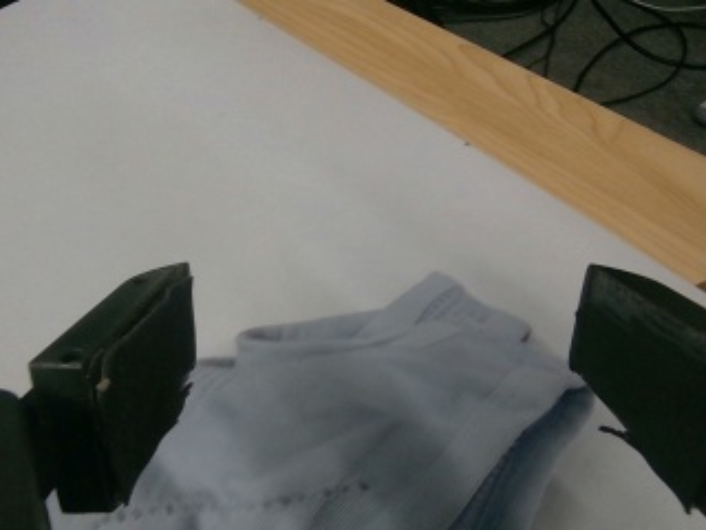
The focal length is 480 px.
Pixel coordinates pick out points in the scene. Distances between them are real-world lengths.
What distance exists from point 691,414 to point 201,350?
18.6 centimetres

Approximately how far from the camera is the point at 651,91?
1193mm

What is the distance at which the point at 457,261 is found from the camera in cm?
22.9

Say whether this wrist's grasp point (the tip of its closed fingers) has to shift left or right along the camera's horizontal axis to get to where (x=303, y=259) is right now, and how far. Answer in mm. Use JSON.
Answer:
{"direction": "left", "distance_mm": 29}

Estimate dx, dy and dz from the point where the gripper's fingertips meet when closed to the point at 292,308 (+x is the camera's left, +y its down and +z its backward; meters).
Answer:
(0.033, 0.014, -0.109)

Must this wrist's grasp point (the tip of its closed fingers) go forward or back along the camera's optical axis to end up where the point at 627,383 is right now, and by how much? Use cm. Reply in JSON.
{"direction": "back", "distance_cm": 3.0}

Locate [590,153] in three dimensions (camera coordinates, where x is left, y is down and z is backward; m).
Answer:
(-0.139, -0.065, -0.285)

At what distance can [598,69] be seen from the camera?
1.251 meters

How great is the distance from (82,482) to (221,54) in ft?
1.091

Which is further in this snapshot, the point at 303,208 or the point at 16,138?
the point at 16,138

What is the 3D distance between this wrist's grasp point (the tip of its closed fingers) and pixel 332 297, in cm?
11.1

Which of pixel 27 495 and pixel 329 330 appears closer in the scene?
pixel 27 495

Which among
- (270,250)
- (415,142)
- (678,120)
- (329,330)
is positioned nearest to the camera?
(329,330)

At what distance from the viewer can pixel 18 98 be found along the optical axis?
331 mm

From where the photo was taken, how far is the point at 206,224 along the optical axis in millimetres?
254

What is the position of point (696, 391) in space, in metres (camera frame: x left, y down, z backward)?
(-0.048, 0.018, -0.069)

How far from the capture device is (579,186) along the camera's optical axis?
0.273m

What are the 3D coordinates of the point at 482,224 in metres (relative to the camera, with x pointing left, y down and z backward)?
(-0.063, -0.020, -0.240)

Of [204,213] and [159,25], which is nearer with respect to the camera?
[204,213]

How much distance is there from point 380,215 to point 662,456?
184 mm

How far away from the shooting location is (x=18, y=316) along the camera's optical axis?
0.231 meters

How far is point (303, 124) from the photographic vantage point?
0.954 ft

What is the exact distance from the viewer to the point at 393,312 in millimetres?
200

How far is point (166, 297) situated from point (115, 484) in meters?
0.029

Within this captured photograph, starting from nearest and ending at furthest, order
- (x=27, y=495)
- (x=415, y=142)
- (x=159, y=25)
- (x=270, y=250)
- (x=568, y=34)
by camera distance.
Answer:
(x=27, y=495)
(x=270, y=250)
(x=415, y=142)
(x=159, y=25)
(x=568, y=34)

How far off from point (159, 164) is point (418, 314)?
0.604 feet

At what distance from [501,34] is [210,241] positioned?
1.374 meters
